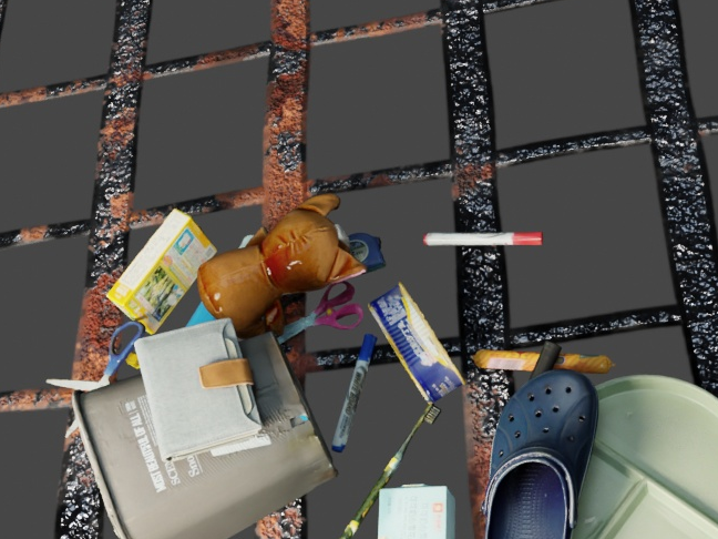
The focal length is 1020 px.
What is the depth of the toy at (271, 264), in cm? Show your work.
Endpoints: (198, 289), (340, 202)
Physical size: about 20.0 cm
Size in pixels = sqrt((340 - 198)^2 + (289 - 202)^2) = 167 px
Depth = focal length * physical size / size in pixels = 1020 * 20.0 / 167 = 122.2 cm
